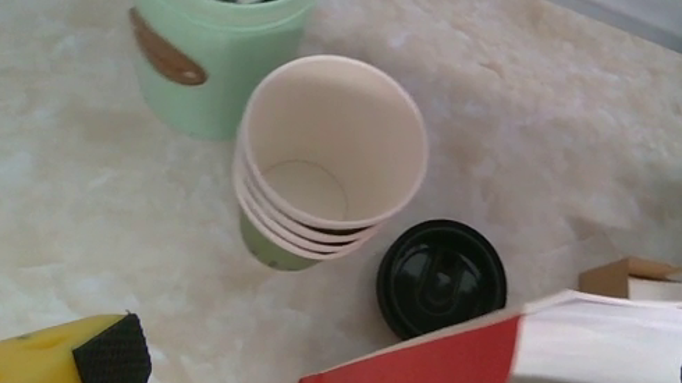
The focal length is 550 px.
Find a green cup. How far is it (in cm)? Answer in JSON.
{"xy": [205, 50], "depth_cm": 29.7}
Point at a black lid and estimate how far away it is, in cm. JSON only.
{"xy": [440, 275], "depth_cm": 39.2}
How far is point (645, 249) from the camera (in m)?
0.498
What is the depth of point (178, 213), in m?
0.365
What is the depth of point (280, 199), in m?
0.237
